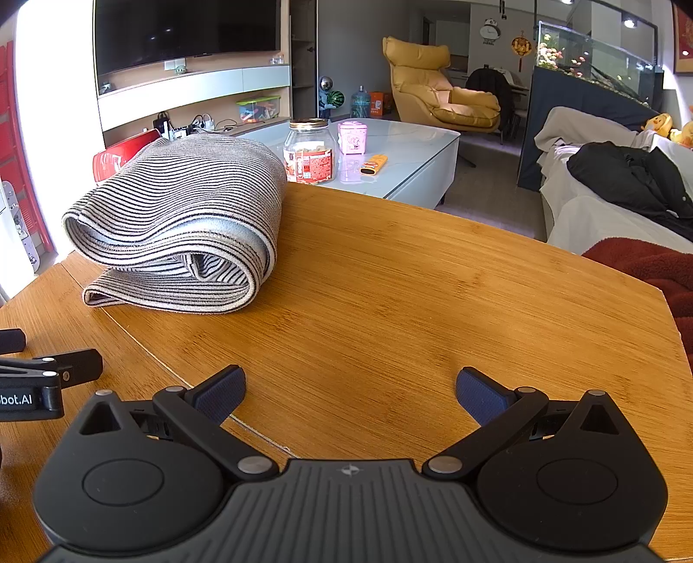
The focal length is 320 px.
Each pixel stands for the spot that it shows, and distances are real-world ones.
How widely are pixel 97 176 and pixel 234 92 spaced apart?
5.730 ft

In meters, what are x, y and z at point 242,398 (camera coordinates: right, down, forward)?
(-0.048, 0.046, 0.134)

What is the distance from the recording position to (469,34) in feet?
13.186

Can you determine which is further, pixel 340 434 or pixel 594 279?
pixel 594 279

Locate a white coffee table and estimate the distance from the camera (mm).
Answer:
(407, 151), 954 mm

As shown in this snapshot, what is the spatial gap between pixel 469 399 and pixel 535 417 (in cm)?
4.5

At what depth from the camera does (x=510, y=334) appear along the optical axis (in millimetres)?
182

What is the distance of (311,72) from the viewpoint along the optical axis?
2.561 metres

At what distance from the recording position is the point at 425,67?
6.979 ft

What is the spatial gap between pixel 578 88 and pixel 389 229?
217.4 cm

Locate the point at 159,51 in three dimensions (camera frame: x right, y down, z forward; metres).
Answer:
(-1.211, -1.542, 1.338)

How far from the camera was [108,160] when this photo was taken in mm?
677

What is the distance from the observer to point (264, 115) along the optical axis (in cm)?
244.0

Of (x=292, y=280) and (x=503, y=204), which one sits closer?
(x=292, y=280)

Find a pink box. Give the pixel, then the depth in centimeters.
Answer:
[352, 137], 86.7 centimeters

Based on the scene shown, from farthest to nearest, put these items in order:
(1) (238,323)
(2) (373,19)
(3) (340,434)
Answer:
(2) (373,19) → (1) (238,323) → (3) (340,434)

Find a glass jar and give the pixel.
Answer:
(310, 151)

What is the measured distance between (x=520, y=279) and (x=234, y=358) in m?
0.209

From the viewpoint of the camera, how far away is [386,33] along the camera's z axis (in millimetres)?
3470

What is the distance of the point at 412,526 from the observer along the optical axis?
43mm

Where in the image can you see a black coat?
(627, 182)
